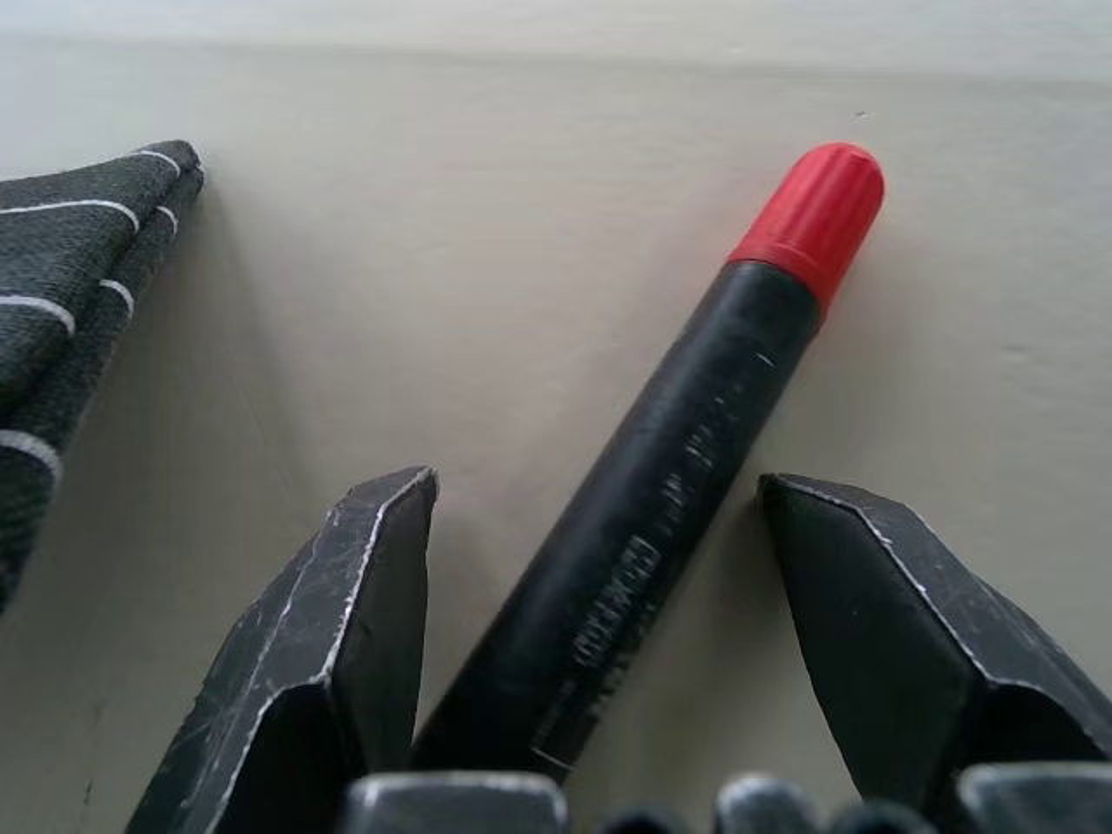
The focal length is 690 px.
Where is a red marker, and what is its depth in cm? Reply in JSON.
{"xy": [530, 694], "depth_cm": 8.3}
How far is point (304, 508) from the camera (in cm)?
10.9
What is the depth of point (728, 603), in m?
0.102
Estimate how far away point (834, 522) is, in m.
0.081
